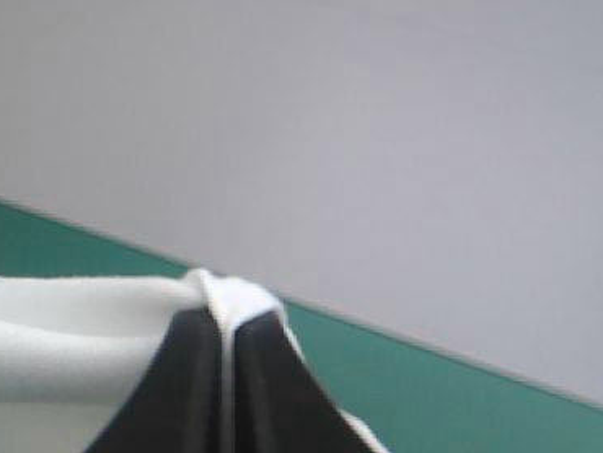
estimated depth of the point at (328, 452) (centimeters)	8.3
distant one of the point at (318, 411), the point at (571, 408)	point at (571, 408)
the point at (427, 390) observed depth (centimeters)	55.2
3D distance between the point at (585, 445) and the point at (571, 408) (centimeters)	2.6
camera-to-point at (28, 224) distance (centimeters)	58.8
depth to the point at (150, 431) (centimeters)	8.6
